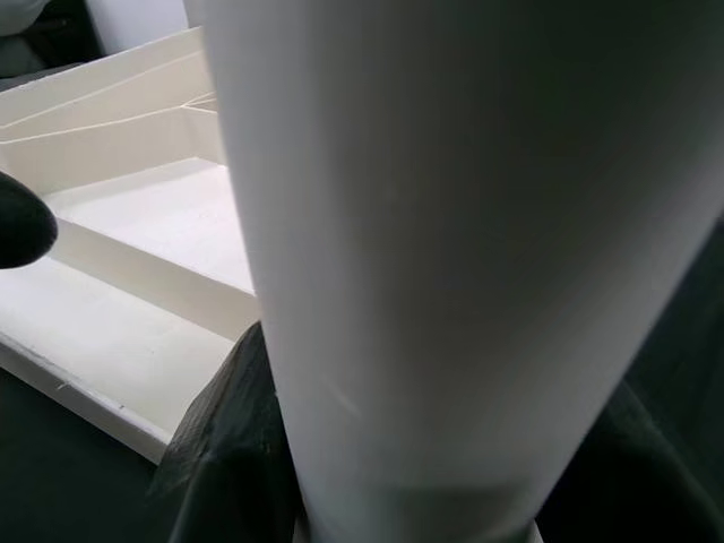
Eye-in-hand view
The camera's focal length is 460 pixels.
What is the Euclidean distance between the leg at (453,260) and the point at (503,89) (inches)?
Looks like 0.7in.
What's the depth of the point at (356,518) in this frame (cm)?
I'd say 6.0cm.
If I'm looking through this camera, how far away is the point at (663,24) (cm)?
Somewhere near 3.8cm.
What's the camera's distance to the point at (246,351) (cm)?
Depth: 6.9cm.
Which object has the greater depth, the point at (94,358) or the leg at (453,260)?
Probably the point at (94,358).
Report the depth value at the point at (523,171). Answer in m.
The camera is 0.045m from the point at (523,171).
